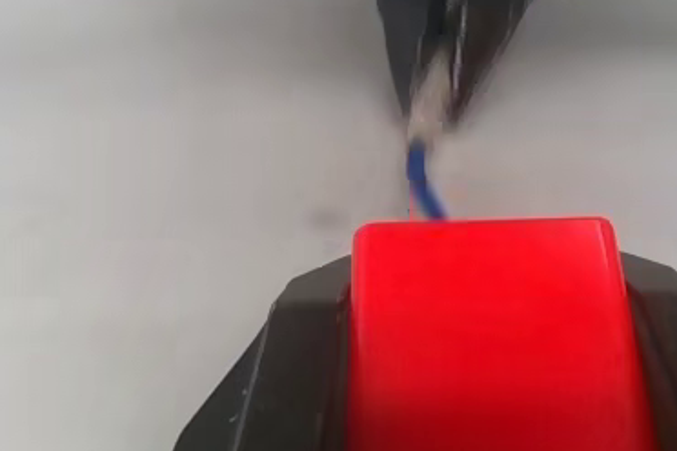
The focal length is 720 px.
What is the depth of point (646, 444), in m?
0.066
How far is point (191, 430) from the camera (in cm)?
6.5
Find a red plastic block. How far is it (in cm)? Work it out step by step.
Position in the image: (501, 404)
Opposite edges: (350, 386), (642, 380)
Apparent size = √((642 - 350)² + (386 - 380)²) = 292 px
True size ≈ 2.8 cm
Distance from the camera = focal length × true size / apparent size = 720 × 2.8 / 292 = 6.9 cm
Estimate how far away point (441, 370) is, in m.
0.070
